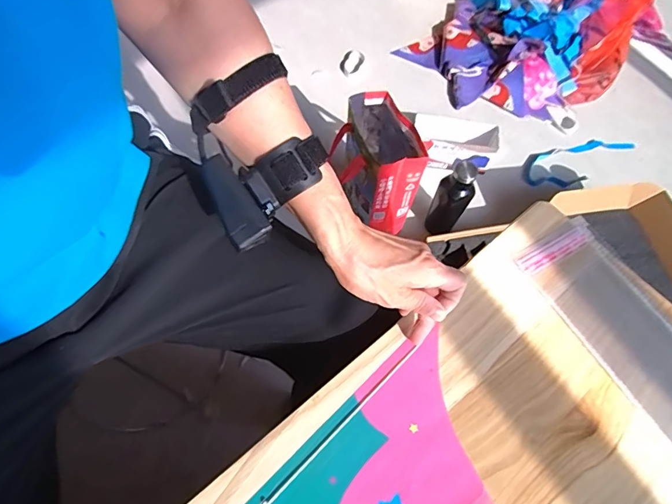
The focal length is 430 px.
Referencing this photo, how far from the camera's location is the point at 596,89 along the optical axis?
1247 millimetres

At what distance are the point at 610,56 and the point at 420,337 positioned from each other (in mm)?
1287

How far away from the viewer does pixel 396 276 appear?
0.330 meters

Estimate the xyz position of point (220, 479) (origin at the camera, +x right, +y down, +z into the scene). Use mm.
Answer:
(-97, 190, 344)

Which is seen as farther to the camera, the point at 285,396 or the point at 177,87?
the point at 285,396

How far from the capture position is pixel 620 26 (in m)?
1.289

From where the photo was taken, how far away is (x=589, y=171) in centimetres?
117.2

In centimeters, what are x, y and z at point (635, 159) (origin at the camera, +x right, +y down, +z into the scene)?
(81.9, -24.9, 120.5)

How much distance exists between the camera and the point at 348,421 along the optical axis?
1.217 feet

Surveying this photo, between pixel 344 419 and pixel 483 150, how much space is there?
0.898m

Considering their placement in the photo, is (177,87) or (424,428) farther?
(424,428)

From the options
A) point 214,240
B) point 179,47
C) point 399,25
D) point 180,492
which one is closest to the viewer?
point 179,47

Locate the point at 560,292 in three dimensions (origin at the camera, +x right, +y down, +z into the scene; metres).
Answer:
(0.229, 0.043, 0.440)

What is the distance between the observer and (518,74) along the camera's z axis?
1.258 meters

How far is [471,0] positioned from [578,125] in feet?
1.844

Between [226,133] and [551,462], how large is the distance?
38.1cm

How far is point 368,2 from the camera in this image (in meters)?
1.487

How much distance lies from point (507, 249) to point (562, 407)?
16.4 centimetres

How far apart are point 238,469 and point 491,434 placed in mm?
222

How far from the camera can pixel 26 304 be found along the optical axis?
32.2 centimetres

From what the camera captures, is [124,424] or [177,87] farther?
[124,424]

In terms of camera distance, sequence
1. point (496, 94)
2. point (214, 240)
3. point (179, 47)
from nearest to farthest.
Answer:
1. point (179, 47)
2. point (214, 240)
3. point (496, 94)

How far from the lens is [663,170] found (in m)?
1.226
